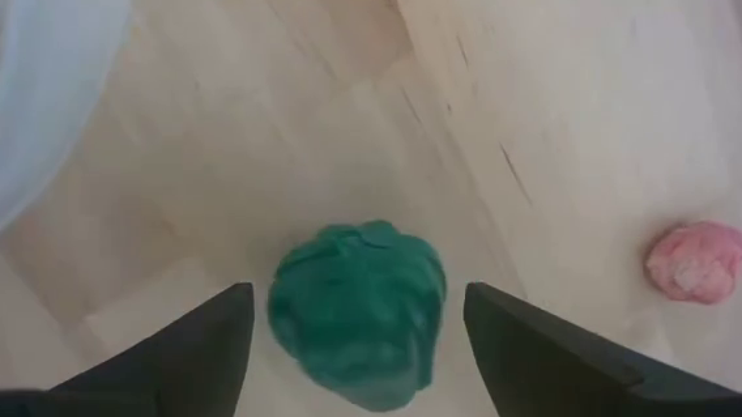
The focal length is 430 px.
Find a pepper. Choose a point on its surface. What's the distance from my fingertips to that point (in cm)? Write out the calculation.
Where the fingertips would meet: pixel (367, 295), depth ≈ 10.9 cm
Pepper: pixel (358, 310), depth ≈ 9.9 cm
Ahead = object depth - fingertip depth = 9.9 - 10.9 = -1.0 cm
Right of the fingertips ≈ -0.3 cm
Down from the fingertips ≈ 0.2 cm
Straight-line distance = √(ahead² + right² + down²) = √((-1.0)² + (-0.3)² + 0.2²) = 1.1 cm
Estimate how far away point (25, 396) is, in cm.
3.5
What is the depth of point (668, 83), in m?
0.15
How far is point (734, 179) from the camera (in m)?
0.16
